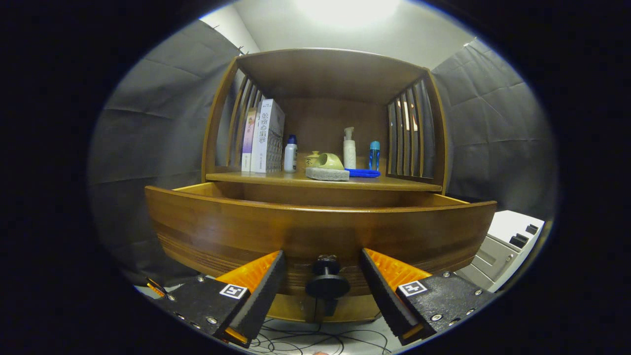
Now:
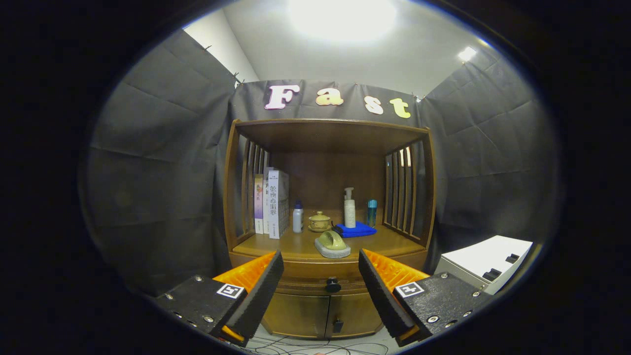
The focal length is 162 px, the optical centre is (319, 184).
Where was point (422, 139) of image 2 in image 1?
[423, 78]
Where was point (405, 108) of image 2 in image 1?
hidden
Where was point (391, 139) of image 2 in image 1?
[392, 79]
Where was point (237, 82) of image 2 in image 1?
[241, 52]
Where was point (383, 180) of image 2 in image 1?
[386, 129]
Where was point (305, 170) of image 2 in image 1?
[303, 114]
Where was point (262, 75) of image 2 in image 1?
[266, 47]
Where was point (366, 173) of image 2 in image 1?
[367, 121]
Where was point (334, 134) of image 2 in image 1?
[333, 67]
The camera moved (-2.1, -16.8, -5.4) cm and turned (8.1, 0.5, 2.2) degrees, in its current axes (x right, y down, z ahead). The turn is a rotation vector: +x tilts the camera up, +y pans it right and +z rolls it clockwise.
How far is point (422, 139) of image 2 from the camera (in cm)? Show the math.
Match in image 1: (423, 78)
Lens distortion: too large to triangulate
Depth by eye: about 39.0 cm
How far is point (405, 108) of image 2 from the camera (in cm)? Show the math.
Match in image 1: hidden, so can't triangulate
Depth by eye: about 123.1 cm
